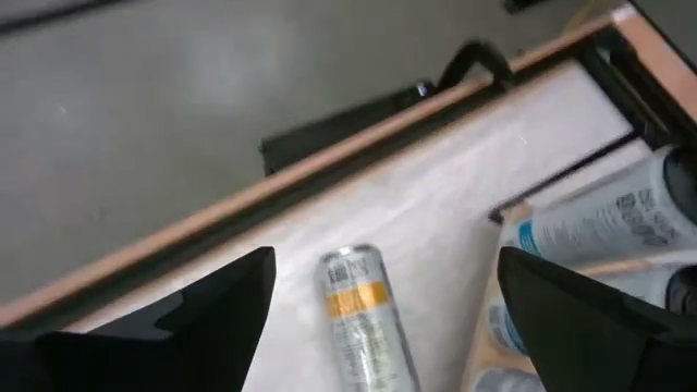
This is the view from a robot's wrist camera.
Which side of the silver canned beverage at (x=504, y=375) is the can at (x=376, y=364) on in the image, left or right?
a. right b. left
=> b.
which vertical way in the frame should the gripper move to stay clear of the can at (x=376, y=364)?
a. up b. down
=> a.
